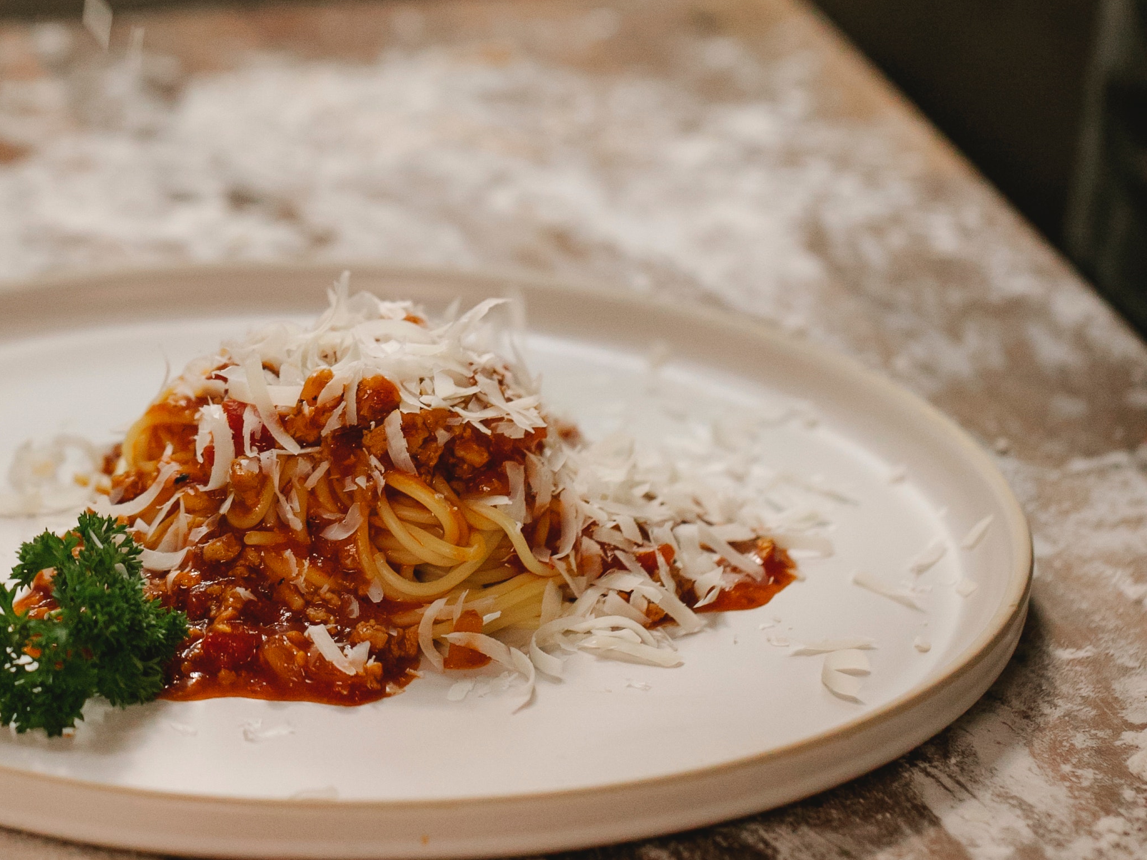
Find the depth of the curly parsley sprig. [inches]
=> about 25.0 in
Estimate the distance between the camera and the spaghetti pasta. [inches]
=> about 26.7 in
Camera distance of the white ceramic plate (inches)?
=> about 24.8 in
What's farther from the viewpoint: point column 8, row 647 or point column 786, row 438?
=> point column 786, row 438
